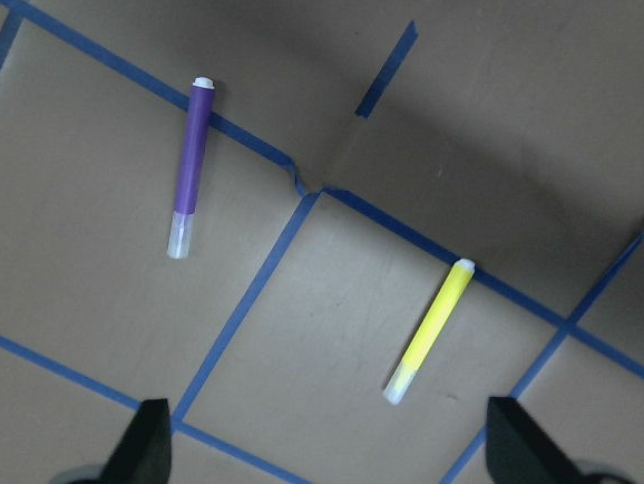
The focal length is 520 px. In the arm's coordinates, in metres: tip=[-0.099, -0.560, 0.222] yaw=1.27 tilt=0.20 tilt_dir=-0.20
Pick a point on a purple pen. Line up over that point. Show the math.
Purple pen: at (202, 90)
Going straight down, the gripper lands at: (300, 202)
Gap right in the image ~ -0.066 m
Gap up in the image ~ 0.082 m
Image right, in the arm's axes = (cos(yaw), sin(yaw)) = (cos(1.27), sin(1.27)) = (0.296, 0.955)
Image up, in the arm's axes = (-sin(yaw), cos(yaw)) = (-0.955, 0.296)
Move = gap right * image right + gap up * image up = -0.066 * (0.296, 0.955) + 0.082 * (-0.955, 0.296) = (-0.098, -0.039) m
New position = tip + move = (-0.099, -0.560) + (-0.098, -0.039) = (-0.197, -0.599) m
Distance to move = sqrt((-0.098)**2 + (-0.039)**2) = 0.105 m
Lined up already (within 0.02 m)? 0.105 >= 0.02, so no
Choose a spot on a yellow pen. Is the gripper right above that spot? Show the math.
Yellow pen: at (459, 277)
Going straight down, the gripper lands at: (300, 202)
Gap right in the image ~ 0.121 m
Gap up in the image ~ -0.059 m
Image right, in the arm's axes = (cos(yaw), sin(yaw)) = (cos(1.27), sin(1.27)) = (0.296, 0.955)
Image up, in the arm's axes = (-sin(yaw), cos(yaw)) = (-0.955, 0.296)
Move = gap right * image right + gap up * image up = 0.121 * (0.296, 0.955) + (-0.059) * (-0.955, 0.296) = (0.092, 0.098) m
New position = tip + move = (-0.099, -0.560) + (0.092, 0.098) = (-0.007, -0.462) m
Distance to move = sqrt(0.092**2 + 0.098**2) = 0.134 m
Lined up (within 0.02 m)? 0.134 >= 0.02, so no
